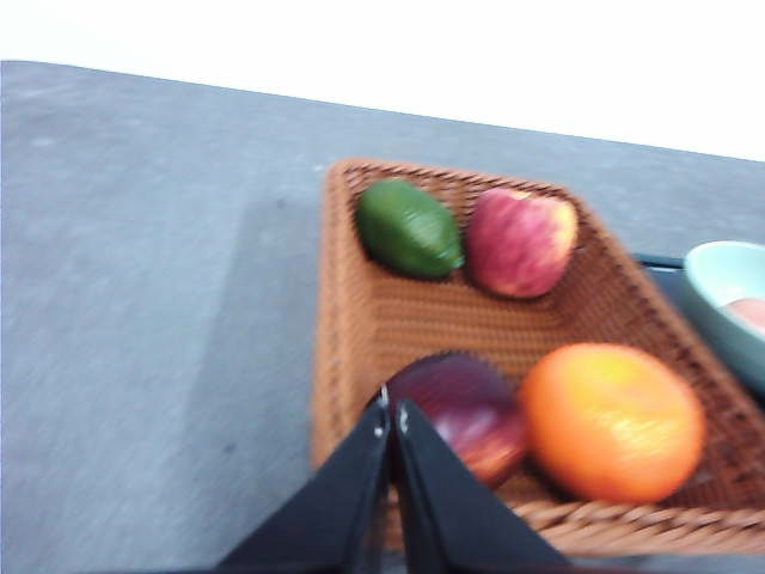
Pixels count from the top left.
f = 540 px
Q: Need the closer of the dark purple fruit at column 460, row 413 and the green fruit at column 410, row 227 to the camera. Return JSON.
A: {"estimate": "dark purple fruit"}
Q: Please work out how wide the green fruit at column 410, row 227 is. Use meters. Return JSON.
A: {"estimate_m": 0.056}
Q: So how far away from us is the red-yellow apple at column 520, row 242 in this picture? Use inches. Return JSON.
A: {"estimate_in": 13.3}
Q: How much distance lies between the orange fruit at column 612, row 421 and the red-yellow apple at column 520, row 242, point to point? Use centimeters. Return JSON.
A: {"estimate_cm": 14.5}
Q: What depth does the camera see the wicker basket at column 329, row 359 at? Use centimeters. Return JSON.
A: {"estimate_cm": 22.7}
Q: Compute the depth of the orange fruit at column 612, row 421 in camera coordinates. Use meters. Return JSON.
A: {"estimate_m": 0.220}
